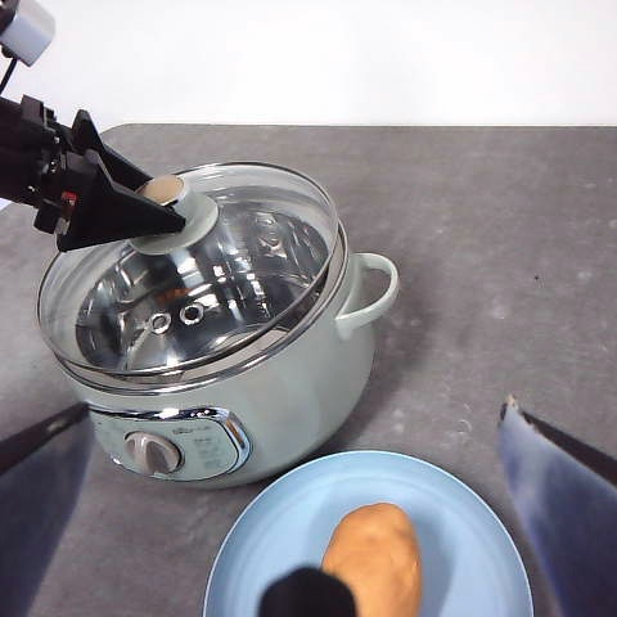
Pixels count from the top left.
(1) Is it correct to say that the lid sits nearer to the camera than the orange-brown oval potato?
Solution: no
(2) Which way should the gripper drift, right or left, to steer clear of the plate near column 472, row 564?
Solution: left
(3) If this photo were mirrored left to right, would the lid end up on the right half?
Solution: yes
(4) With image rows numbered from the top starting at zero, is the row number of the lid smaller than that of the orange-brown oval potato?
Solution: yes
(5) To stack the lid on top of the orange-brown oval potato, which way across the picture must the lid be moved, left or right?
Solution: right
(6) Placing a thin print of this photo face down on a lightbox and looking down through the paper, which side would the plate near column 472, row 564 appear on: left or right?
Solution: left
